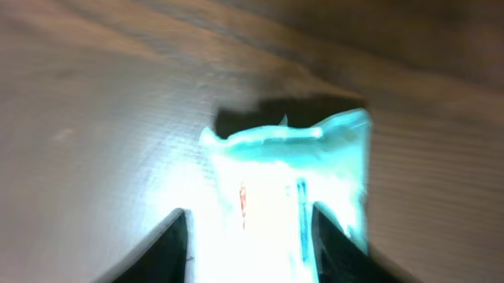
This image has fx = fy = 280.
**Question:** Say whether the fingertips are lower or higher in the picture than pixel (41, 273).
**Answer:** higher

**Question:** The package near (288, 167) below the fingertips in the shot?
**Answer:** no

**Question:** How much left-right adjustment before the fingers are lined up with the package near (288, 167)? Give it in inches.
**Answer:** right 0.9 inches

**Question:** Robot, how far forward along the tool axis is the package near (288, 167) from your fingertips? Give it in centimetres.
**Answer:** 4.1 centimetres

